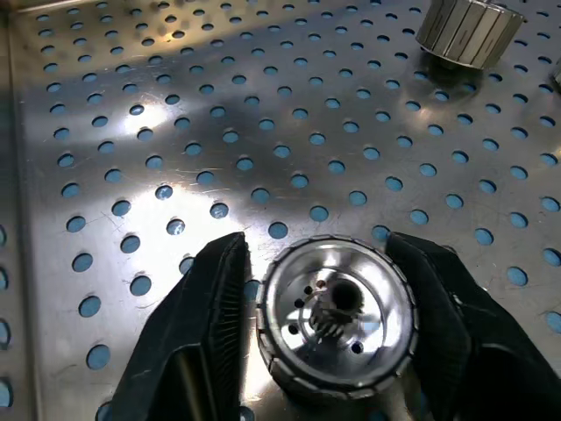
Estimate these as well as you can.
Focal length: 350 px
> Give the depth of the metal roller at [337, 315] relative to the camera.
3.2 inches
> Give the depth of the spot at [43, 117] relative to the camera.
5.5 inches
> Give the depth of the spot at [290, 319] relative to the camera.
3.3 inches
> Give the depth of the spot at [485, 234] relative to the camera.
4.5 inches
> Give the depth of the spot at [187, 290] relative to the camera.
2.9 inches
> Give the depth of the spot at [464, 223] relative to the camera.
4.6 inches
